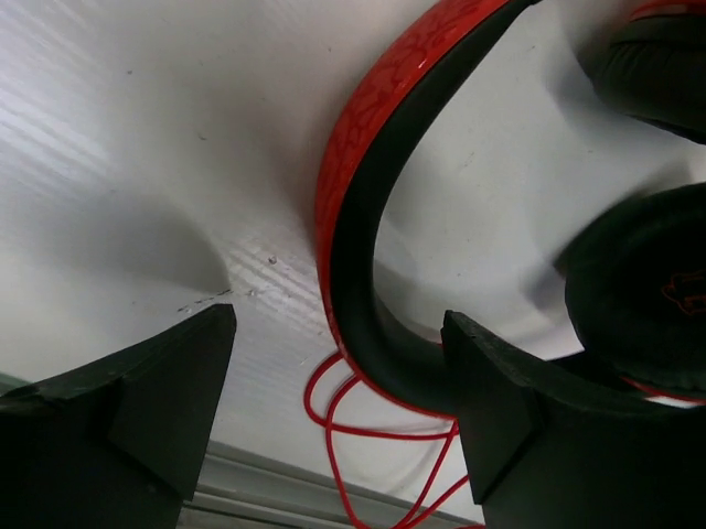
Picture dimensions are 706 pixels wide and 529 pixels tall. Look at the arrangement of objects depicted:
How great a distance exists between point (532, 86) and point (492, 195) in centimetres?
4.0

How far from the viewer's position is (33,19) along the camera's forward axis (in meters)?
0.101

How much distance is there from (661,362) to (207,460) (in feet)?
0.633

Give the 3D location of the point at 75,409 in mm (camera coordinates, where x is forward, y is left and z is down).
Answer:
(66, 43, 22)

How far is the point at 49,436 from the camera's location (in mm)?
61

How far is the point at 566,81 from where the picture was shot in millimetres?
148

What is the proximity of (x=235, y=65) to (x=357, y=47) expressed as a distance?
0.115ft

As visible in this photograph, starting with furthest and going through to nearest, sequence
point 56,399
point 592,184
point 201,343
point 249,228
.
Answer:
point 592,184 > point 249,228 > point 201,343 > point 56,399

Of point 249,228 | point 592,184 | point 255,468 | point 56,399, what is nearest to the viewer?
point 56,399

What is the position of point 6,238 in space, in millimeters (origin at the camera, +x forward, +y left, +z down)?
(124, 101, -9)

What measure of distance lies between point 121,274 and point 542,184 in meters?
0.156

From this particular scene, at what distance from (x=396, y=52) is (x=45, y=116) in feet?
0.307

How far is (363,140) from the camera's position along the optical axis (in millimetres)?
106

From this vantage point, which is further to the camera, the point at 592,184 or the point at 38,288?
the point at 592,184

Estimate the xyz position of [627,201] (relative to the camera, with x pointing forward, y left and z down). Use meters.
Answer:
(0.187, -0.120, -0.029)

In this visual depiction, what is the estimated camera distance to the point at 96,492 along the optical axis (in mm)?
73

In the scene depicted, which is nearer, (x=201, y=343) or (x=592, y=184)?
(x=201, y=343)

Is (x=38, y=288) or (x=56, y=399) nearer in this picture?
(x=56, y=399)

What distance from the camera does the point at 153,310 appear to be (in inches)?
5.93

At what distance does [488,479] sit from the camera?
0.102m

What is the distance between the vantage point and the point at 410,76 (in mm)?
102

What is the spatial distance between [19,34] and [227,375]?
0.127m

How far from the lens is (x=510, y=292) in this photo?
0.197 meters
